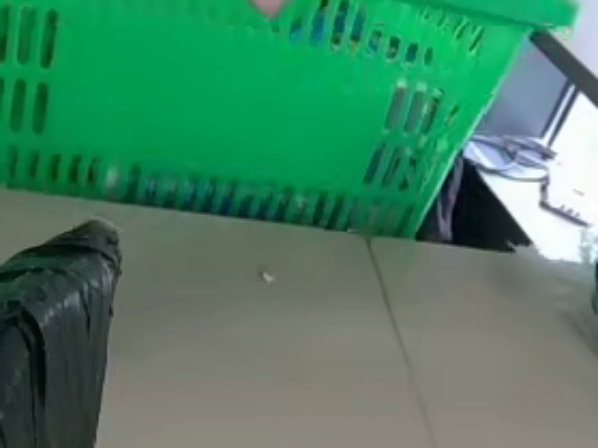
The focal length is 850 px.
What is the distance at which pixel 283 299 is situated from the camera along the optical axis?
464 millimetres

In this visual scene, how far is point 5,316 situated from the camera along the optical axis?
7.0 cm

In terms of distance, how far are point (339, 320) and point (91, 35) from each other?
20.1 cm

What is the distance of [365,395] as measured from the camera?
419 millimetres

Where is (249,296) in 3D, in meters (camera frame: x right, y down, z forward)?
(-0.027, 0.039, 0.456)

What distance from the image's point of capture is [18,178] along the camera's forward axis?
0.483m

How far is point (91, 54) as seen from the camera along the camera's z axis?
44.2cm

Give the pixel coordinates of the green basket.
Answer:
(238, 91)

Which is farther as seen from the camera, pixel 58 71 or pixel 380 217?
pixel 380 217

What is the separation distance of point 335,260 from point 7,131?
203mm

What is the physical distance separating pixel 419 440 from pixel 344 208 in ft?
0.618

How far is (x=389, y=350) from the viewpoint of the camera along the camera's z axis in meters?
0.454

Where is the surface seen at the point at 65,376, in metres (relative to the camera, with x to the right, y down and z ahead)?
(-0.022, 0.014, 0.080)

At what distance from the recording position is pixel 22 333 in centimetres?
7.0

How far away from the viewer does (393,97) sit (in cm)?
50.4

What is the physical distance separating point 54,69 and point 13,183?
0.261ft
